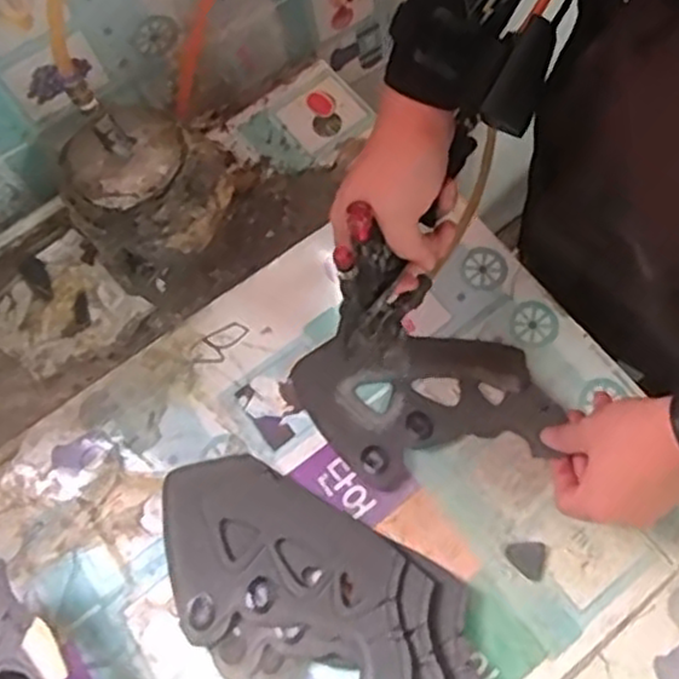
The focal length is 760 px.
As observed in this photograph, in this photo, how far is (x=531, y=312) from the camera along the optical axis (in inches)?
24.38

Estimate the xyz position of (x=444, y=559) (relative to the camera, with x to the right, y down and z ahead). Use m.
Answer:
(0.078, 0.158, 0.567)

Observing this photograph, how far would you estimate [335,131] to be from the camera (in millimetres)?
712

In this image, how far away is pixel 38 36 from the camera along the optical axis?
1.864 ft

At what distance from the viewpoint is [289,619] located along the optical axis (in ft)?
1.84

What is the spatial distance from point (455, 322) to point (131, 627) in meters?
0.33

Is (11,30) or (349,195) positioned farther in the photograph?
(11,30)

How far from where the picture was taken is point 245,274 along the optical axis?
2.192 ft

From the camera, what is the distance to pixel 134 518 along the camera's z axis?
0.62 meters

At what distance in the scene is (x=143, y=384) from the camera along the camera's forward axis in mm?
652

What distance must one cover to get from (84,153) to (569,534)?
45.7 cm

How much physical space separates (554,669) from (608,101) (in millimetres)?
387

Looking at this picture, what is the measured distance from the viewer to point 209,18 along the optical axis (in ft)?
2.10

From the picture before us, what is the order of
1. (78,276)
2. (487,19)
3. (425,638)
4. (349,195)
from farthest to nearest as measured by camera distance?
(78,276), (425,638), (349,195), (487,19)

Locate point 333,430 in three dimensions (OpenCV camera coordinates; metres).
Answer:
(-0.003, 0.070, 0.616)

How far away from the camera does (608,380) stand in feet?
1.94

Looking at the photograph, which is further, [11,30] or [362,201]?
[11,30]

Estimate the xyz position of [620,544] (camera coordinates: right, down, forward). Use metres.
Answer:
(0.207, 0.150, 0.556)

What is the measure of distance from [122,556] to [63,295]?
0.732ft

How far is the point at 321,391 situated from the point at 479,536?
0.545 feet

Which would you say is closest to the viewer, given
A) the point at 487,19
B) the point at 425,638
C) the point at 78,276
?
the point at 487,19

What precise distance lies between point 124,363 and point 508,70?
15.72 inches

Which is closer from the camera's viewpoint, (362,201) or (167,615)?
(362,201)
